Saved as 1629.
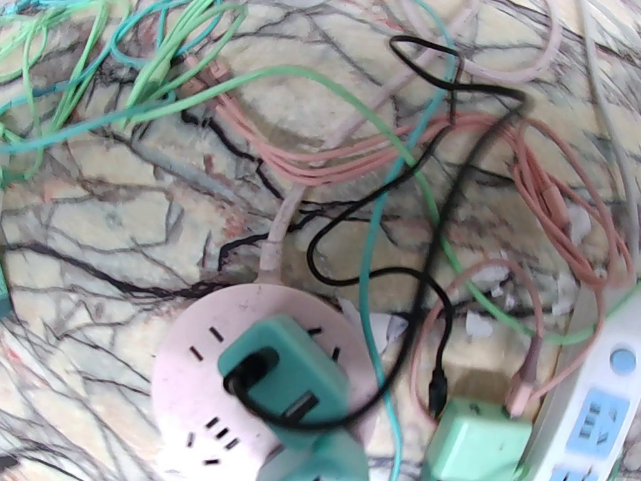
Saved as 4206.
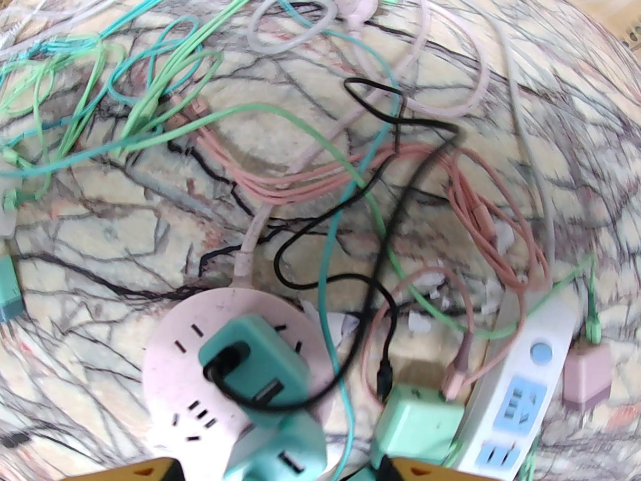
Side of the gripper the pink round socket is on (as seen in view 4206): left
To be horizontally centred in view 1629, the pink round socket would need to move right.
